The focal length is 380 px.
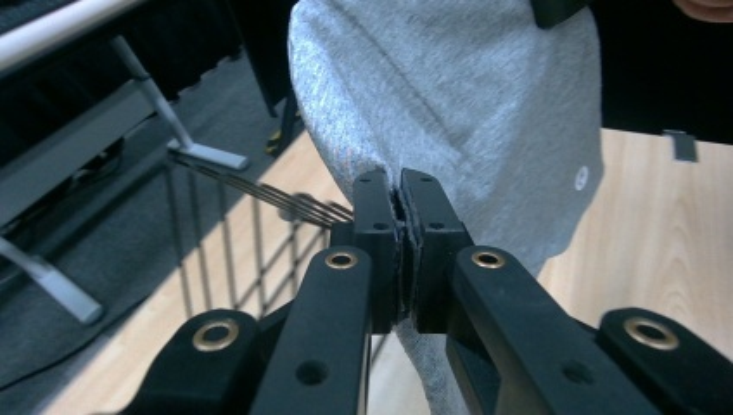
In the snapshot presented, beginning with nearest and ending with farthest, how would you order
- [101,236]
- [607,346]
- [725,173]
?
[607,346], [725,173], [101,236]

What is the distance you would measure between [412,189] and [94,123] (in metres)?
1.676

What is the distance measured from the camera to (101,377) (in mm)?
384

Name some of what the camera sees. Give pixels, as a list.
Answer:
- black wire rack (251, 251)

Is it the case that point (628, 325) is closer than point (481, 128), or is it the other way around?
point (628, 325)

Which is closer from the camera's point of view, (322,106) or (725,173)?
(322,106)

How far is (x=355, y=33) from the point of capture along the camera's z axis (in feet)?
0.546

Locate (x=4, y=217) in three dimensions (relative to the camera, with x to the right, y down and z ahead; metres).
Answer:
(-1.187, 0.030, 1.222)

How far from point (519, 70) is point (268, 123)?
173.6 cm

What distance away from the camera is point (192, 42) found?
2.061 metres

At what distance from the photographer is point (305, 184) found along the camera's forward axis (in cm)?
53.0

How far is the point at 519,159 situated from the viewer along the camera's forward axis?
0.192 metres

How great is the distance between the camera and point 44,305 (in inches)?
50.46

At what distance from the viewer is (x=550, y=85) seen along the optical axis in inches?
7.63

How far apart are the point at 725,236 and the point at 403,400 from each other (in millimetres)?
350

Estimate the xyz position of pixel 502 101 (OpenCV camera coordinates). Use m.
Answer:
(0.065, -0.052, 0.181)

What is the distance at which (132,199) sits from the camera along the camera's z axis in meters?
1.588

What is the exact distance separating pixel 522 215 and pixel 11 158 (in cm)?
181.6
